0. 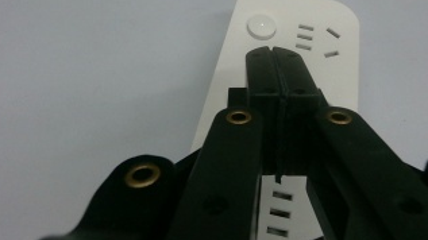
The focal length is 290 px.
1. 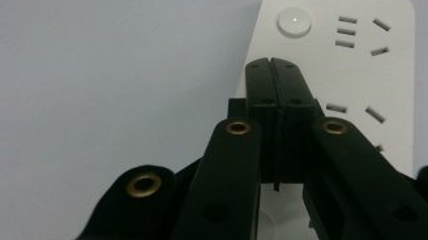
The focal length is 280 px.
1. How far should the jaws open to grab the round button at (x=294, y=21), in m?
0.014
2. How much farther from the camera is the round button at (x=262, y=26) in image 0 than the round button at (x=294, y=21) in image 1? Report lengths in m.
0.026
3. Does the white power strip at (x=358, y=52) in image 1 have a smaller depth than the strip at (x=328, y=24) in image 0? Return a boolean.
True
